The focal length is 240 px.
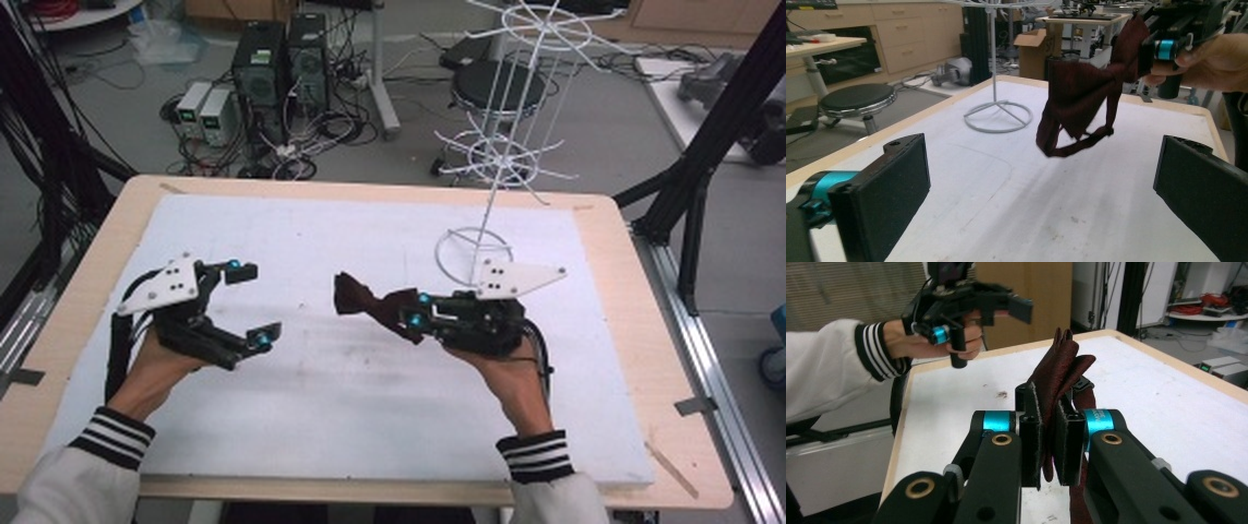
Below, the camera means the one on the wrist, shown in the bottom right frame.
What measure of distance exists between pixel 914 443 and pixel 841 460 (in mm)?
1438

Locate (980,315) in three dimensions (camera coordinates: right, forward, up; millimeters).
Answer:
(-46, 301, 98)

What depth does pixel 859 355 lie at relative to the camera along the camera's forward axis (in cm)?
31.9

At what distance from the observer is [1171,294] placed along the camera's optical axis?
244.7 cm

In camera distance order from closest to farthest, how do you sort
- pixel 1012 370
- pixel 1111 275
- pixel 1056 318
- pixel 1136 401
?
pixel 1136 401 < pixel 1012 370 < pixel 1111 275 < pixel 1056 318

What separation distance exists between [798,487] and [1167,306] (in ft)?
10.743

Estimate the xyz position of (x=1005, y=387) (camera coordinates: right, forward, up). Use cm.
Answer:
(-2.2, 45.3, 1.0)

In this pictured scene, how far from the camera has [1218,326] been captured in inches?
94.00

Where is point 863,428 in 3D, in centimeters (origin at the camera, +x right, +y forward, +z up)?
(-103.1, 157.3, -24.1)

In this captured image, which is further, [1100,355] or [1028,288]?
[1028,288]

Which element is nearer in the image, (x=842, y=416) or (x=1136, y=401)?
(x=1136, y=401)

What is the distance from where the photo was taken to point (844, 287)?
6.525ft

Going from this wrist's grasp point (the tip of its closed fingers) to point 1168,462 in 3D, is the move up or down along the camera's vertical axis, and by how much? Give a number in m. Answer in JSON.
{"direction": "down", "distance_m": 0.076}

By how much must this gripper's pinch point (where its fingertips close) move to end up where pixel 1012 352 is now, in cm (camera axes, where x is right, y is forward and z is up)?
(-2.2, 51.3, 11.3)

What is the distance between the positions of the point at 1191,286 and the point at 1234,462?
306.0 centimetres

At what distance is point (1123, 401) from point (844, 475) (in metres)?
1.527

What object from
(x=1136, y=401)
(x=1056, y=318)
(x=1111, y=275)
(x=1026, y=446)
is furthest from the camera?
(x=1056, y=318)

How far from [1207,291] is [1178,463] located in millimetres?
3057

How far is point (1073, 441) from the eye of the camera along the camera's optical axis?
0.267 feet

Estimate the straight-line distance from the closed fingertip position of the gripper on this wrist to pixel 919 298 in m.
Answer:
0.211

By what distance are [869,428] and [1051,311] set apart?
1621 mm

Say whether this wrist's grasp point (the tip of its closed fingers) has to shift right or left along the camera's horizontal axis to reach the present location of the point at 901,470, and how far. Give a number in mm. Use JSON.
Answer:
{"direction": "left", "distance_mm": 155}

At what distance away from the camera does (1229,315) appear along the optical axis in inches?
87.71

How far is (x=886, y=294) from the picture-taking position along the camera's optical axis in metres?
2.108

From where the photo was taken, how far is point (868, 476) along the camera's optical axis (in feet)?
4.196

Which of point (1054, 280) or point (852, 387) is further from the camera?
point (1054, 280)

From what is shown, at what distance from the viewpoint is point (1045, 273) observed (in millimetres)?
1814
